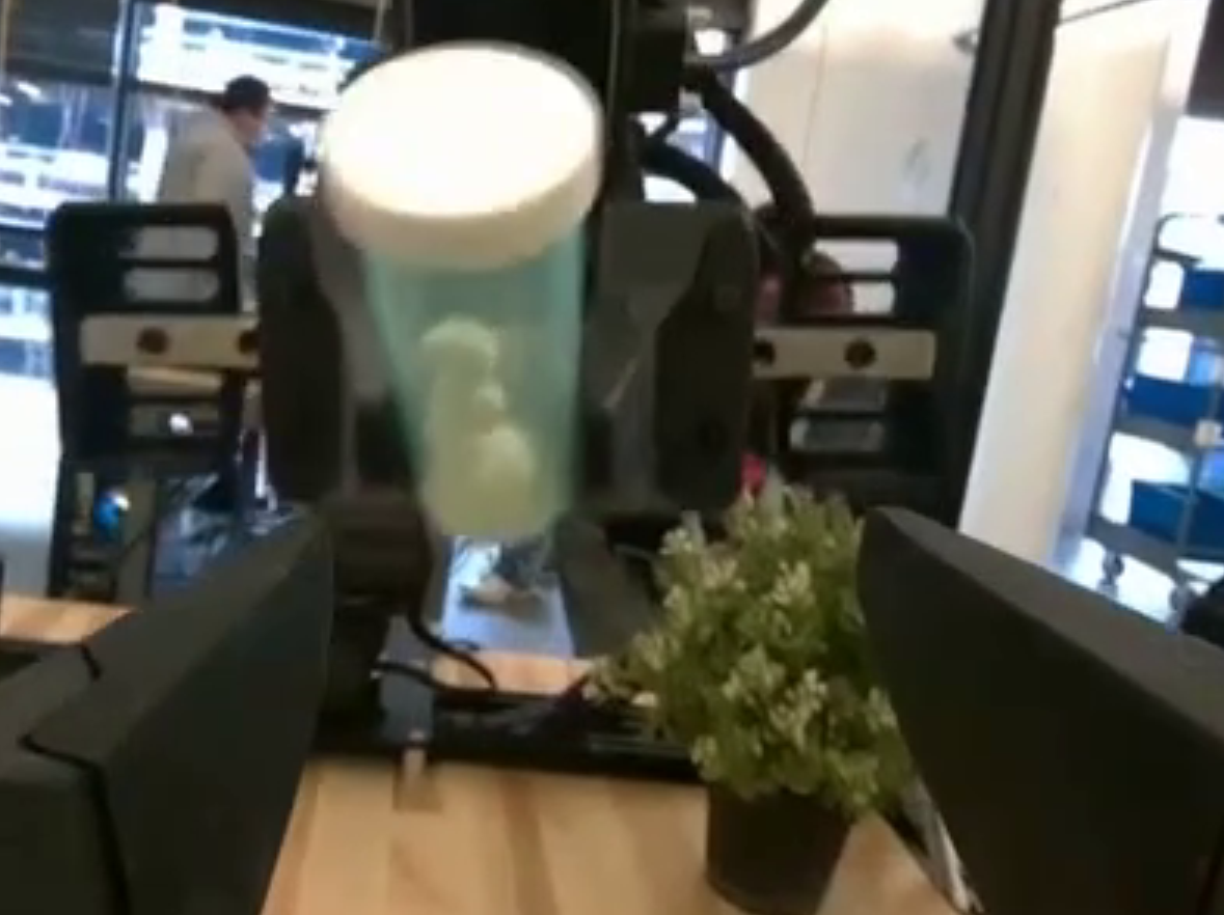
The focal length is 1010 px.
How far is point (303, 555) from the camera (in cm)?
9.5
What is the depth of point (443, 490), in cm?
12.2
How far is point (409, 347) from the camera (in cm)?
10.9
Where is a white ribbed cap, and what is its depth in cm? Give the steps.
Pixel: (462, 135)
Edges: (319, 157), (602, 157)
Size in the image = 602 - 319 = 283 px
Physical size ~ 2.7 cm
Depth = focal length * physical size / size in the image = 1010 * 2.7 / 283 = 9.6 cm
